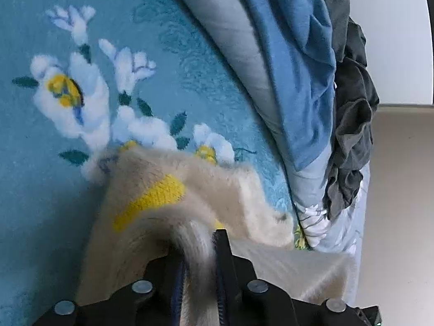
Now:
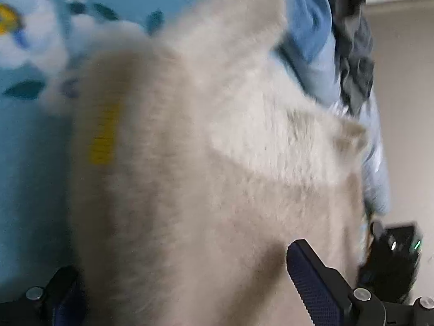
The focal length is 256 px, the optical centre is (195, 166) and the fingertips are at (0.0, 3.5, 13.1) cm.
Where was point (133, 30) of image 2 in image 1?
[160, 128]
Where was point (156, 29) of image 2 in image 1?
[177, 129]
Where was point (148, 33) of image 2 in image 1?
[171, 132]
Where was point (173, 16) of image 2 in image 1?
[194, 118]
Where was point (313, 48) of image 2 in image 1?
[305, 159]
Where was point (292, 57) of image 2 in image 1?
[286, 163]
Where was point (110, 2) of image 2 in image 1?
[150, 99]
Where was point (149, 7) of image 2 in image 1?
[178, 108]
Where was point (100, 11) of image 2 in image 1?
[141, 107]
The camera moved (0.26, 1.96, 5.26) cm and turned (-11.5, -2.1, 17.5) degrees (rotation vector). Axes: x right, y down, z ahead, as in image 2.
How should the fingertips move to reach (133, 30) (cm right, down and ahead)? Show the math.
Match in image 1: (160, 128)
Lens distortion: too large to triangulate
Depth ≈ 12.6 cm
Right of the camera ≈ -3.5 cm
Down from the camera ≈ -7.6 cm
From the fingertips = (right, down, depth) − fingertips = (-3.5, -7.6, 12.6) − (0.0, 3.5, 13.1) = (-3.5, -11.1, -0.5) cm
Between the fingers? no
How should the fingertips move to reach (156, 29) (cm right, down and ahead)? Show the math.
Match in image 1: (177, 129)
Lens distortion: too large to triangulate
Depth ≈ 13.8 cm
Right of the camera ≈ -2.4 cm
Down from the camera ≈ -8.3 cm
From the fingertips = (right, down, depth) − fingertips = (-2.4, -8.3, 13.8) − (0.0, 3.5, 13.1) = (-2.4, -11.8, 0.7) cm
Between the fingers? no
